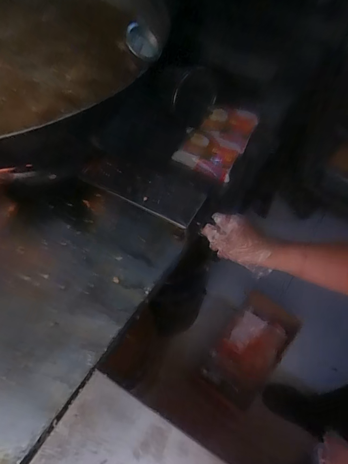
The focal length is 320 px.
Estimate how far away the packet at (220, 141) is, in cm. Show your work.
Edges: (242, 109), (208, 177)
True span ≈ 17.8 cm
Apparent span = √((242 − 208)² + (177 − 109)²) = 76 px
Depth = focal length × true span ÷ apparent span = 320 × 17.8 ÷ 76 = 74.9 cm
